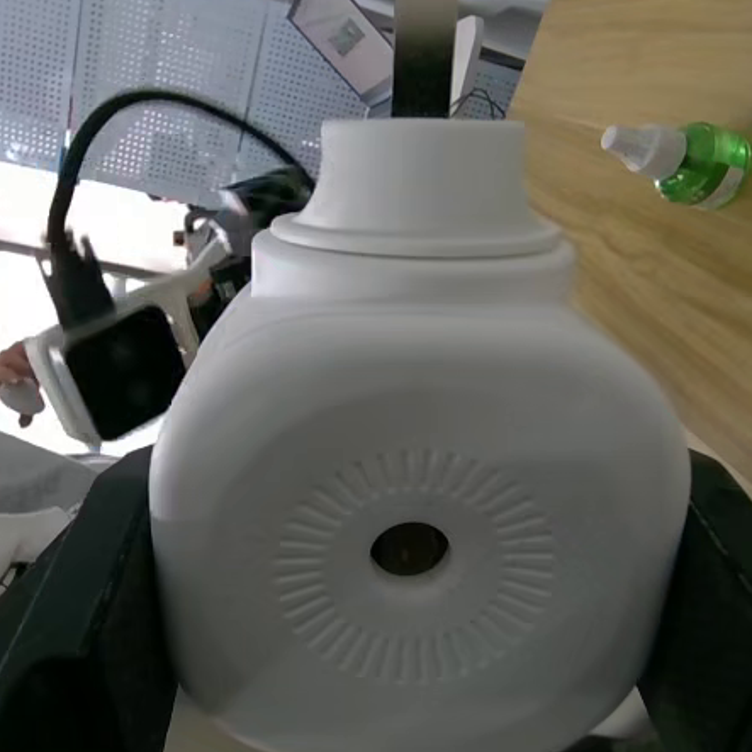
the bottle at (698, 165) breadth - 4.4 cm.
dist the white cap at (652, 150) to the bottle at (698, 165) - 3.0 cm.
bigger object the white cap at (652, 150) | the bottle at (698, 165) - The bottle.
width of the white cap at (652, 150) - 2.6 cm.
